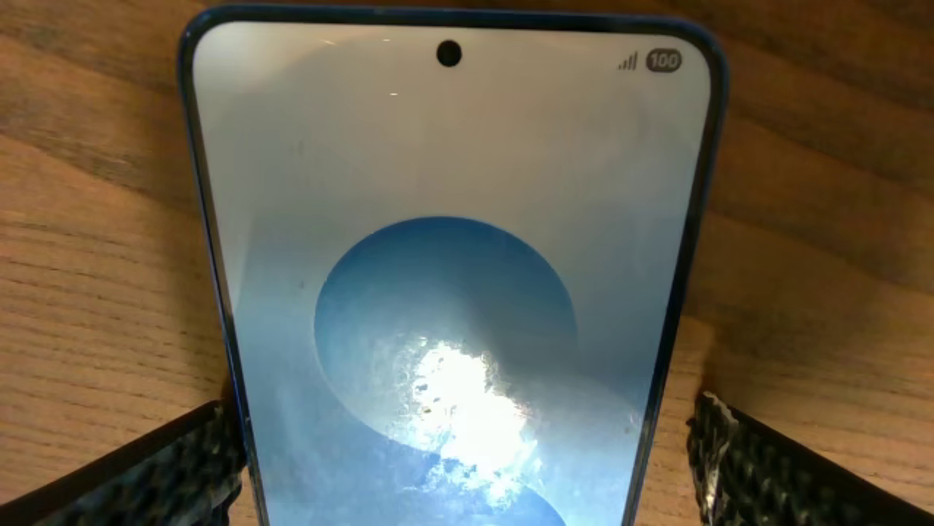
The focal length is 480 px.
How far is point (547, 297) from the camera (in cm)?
7.8
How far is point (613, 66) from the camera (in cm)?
6.6
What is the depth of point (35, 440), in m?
0.099
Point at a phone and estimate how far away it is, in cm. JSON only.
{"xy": [456, 155], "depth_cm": 7.0}
